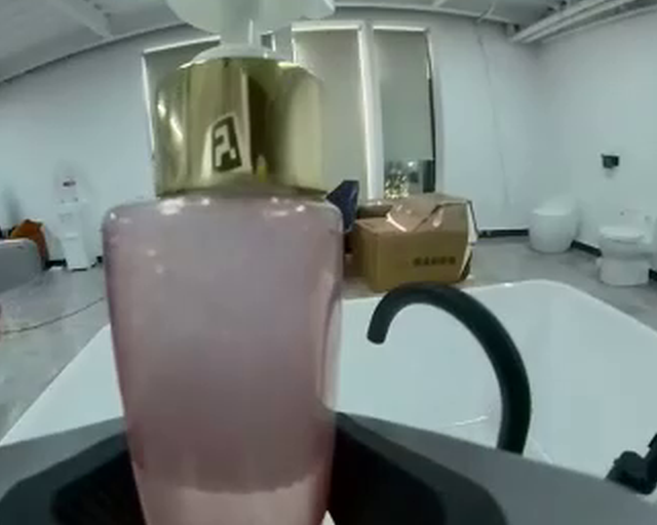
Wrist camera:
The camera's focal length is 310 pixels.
Looking at this photo, would you say the spot at pixel column 50, row 169 is nearer to the camera than the spot at pixel column 19, row 39? (Y/N)
Answer: N.
If I'm looking through this camera, how far away is the spot at pixel column 481, row 199? Answer in a sentence.
Answer: The camera is 4.17 m from the spot at pixel column 481, row 199.
Checking: how far is the spot at pixel column 366, row 115 from my camera right now? Tell me briefly.
Answer: Depth: 3.72 m.
How far away from the viewer does the spot at pixel column 415, row 76 sit? Answer in a sentence.
Answer: The depth is 3.68 m.
What distance separates the spot at pixel column 366, row 115 from the spot at pixel column 452, row 144? Tell me briefly.
Answer: Just about 1.17 m.
